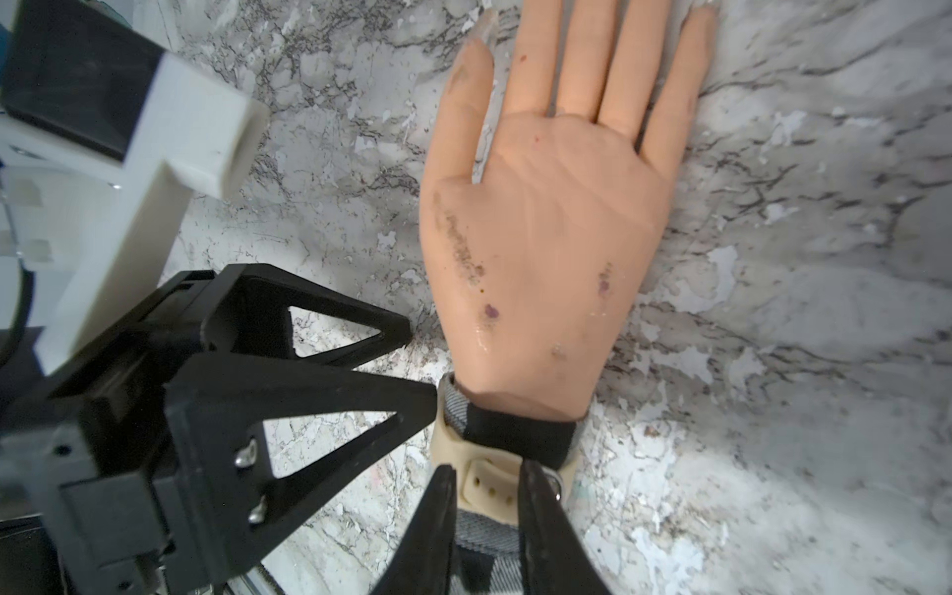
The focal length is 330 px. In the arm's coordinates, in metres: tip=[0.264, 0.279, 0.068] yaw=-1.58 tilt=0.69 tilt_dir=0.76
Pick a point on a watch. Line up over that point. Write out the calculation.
Watch: pixel (489, 487)
Spot straight below the gripper: (495, 470)
Gap right in the picture ≈ -0.001 m
Gap up in the picture ≈ -0.005 m
Picture right, in the arm's axes = (cos(yaw), sin(yaw)) = (cos(-1.58), sin(-1.58)) = (-0.009, -1.000)
Picture up, in the arm's axes = (-sin(yaw), cos(yaw)) = (1.000, -0.009)
Move = gap right · picture right + gap up · picture up = -0.001 · (-0.009, -1.000) + (-0.005) · (1.000, -0.009) = (-0.005, 0.001) m
New position = tip + move = (0.264, 0.279) + (-0.005, 0.001) = (0.259, 0.280) m
Distance to move = √((-0.005)² + 0.001²) = 0.005 m
Lined up to begin with (within 0.02 m)? 0.005 < 0.02, so yes
